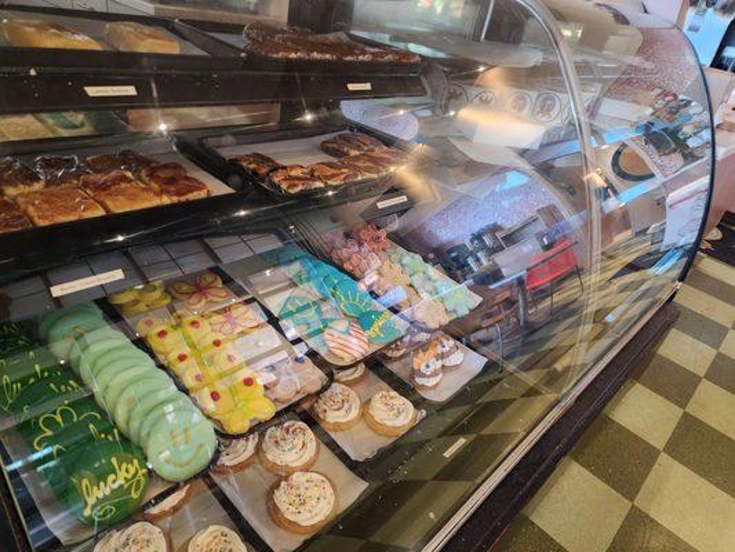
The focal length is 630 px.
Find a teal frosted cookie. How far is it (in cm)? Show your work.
Location: (105, 482)
Edge pixels: (77, 518), (134, 447)
Apparent size = √((134 - 77)² + (518 - 447)²) = 91 px
Physical size ≈ 8.7 cm
Depth = focal length · physical size / apparent size = 630 · 8.7 / 91 = 60.2 cm
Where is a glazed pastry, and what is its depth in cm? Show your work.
Location: (58, 206)
Edge pixels: (15, 202), (104, 210)
Apparent size = √((104 - 15)² + (210 - 202)²) = 89 px
Physical size ≈ 8.9 cm
Depth = focal length · physical size / apparent size = 630 · 8.9 / 89 = 63.0 cm
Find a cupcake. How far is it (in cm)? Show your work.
Location: (302, 503)
Edge pixels: (268, 511), (335, 494)
Apparent size = √((335 - 268)² + (511 - 494)²) = 69 px
Physical size ≈ 8.2 cm
Depth = focal length · physical size / apparent size = 630 · 8.2 / 69 = 74.9 cm
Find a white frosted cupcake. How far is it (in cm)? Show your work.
Location: (288, 447)
Edge pixels: (258, 456), (317, 440)
Apparent size = √((317 - 258)² + (456 - 440)²) = 61 px
Physical size ≈ 7.7 cm
Depth = focal length · physical size / apparent size = 630 · 7.7 / 61 = 79.5 cm
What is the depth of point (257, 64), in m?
0.704
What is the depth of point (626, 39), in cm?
104.4
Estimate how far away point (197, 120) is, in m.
0.880
